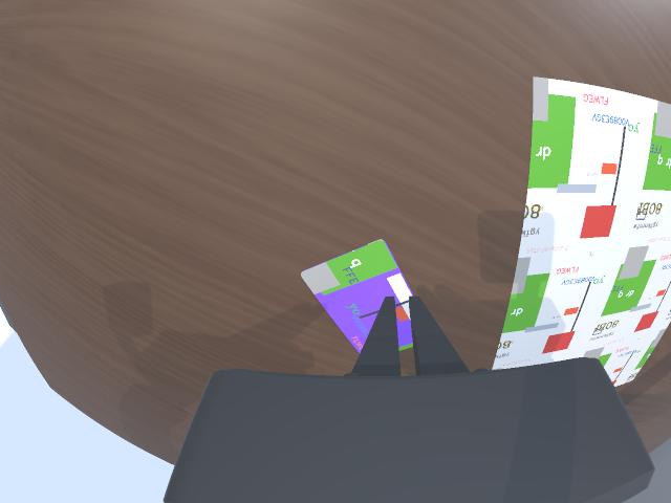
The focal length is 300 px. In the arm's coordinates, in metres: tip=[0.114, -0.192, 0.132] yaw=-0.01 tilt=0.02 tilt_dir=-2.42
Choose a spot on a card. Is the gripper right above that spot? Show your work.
Card: at (362, 291)
Going straight down, the gripper lands at: (398, 252)
Gap right in the image ≈ -0.020 m
Gap up in the image ≈ -0.026 m
Image right, in the arm's axes = (cos(yaw), sin(yaw)) = (cos(-0.01), sin(-0.01)) = (1.000, -0.010)
Image up, in the arm's axes = (-sin(yaw), cos(yaw)) = (0.010, 1.000)
Move = gap right × image right + gap up × image up = -0.020 × (1.000, -0.010) + (-0.026) × (0.010, 1.000) = (-0.020, -0.026) m
Goal = tip + move = (0.114, -0.192) + (-0.020, -0.026) = (0.094, -0.218) m
Distance to move = √((-0.020)² + (-0.026)²) = 0.033 m
Lined up (within 0.02 m)? 0.033 ≥ 0.02, so no
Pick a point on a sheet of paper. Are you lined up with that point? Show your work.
Sheet of paper: at (609, 224)
Going straight down, the gripper lands at: (398, 252)
Gap right in the image ≈ 0.135 m
Gap up in the image ≈ 0.020 m
Image right, in the arm's axes = (cos(yaw), sin(yaw)) = (cos(-0.01), sin(-0.01)) = (1.000, -0.010)
Image up, in the arm's axes = (-sin(yaw), cos(yaw)) = (0.010, 1.000)
Move = gap right × image right + gap up × image up = 0.135 × (1.000, -0.010) + 0.020 × (0.010, 1.000) = (0.135, 0.019) m
Goal = tip + move = (0.114, -0.192) + (0.135, 0.019) = (0.249, -0.173) m
Distance to move = √(0.135² + 0.019²) = 0.136 m
Lined up (within 0.02 m)? 0.136 ≥ 0.02, so no
